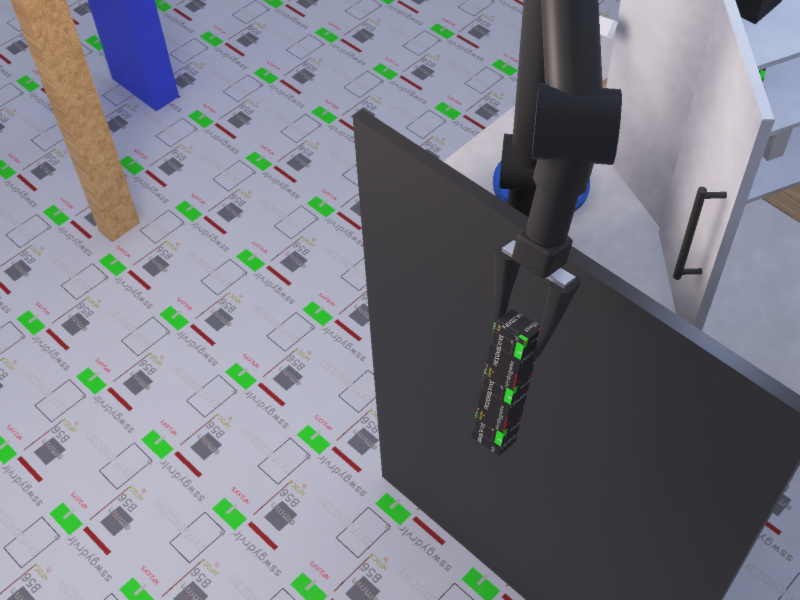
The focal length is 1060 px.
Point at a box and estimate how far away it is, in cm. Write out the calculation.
Position in the image: (505, 381)
Opposite edges: (483, 377), (528, 387)
Apparent span = sqrt((528 - 483)^2 + (387 - 377)^2) = 46 px
Real span ≈ 5.6 cm
Distance from the camera = focal length * real span / apparent span = 1060 * 5.6 / 46 = 129.0 cm
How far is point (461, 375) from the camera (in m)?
1.74
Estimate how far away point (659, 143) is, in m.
1.54
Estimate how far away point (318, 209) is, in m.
2.82
